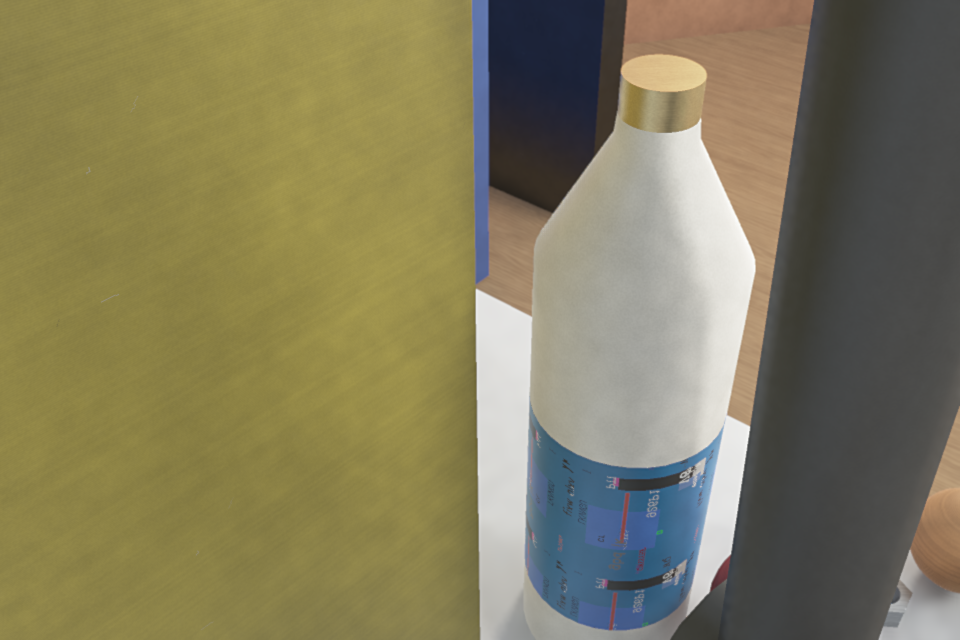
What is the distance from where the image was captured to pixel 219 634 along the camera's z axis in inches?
14.30

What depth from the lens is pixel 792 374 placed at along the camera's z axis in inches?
10.48

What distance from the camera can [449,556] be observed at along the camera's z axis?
46.1cm

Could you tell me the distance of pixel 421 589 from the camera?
0.456 meters

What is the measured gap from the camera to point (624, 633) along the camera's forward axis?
498 mm

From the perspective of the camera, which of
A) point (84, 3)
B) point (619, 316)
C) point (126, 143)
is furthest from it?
point (619, 316)

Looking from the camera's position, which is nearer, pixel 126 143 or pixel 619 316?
pixel 126 143

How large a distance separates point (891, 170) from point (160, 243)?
0.590 feet

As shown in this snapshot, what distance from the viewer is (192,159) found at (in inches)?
10.44

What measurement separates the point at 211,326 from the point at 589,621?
28.0cm

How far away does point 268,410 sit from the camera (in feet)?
1.081

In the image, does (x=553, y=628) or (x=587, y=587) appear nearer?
(x=587, y=587)

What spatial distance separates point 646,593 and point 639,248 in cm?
19.0

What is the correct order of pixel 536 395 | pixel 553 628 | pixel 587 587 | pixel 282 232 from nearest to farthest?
pixel 282 232 < pixel 536 395 < pixel 587 587 < pixel 553 628

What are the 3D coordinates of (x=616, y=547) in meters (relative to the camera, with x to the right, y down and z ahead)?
(0.061, 0.102, 0.457)

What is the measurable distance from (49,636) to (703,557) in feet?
1.241

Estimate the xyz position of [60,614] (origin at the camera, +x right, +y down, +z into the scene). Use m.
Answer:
(-0.125, 0.087, 0.303)

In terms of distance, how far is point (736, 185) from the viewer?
2.071 meters

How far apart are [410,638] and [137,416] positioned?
8.84 inches

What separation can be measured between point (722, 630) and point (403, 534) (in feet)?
0.436

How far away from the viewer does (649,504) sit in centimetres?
44.0

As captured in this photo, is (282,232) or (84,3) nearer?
(84,3)

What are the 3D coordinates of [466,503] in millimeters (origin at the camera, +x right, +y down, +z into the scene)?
(-6, 81, 451)
